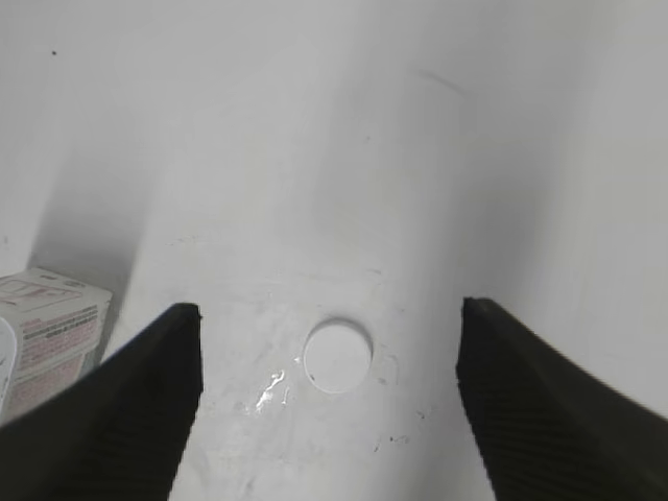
Looking at this photo, what's the depth of pixel <199, 188>?
[A] 29.8 cm
[B] 49.5 cm
A
Tell me how far into the scene the cap located at <338, 356> sits, measured from the camera.
[A] 16.4 cm
[B] 29.3 cm
B
How far are pixel <120, 142> and the cap located at <338, 356> from each other?
[A] 17.7 cm
[B] 35.7 cm
[C] 8.8 cm
A
From the camera, how far is pixel <140, 50>?
[A] 10.8 cm
[B] 29.8 cm
[C] 18.0 cm
[D] 49.5 cm
B
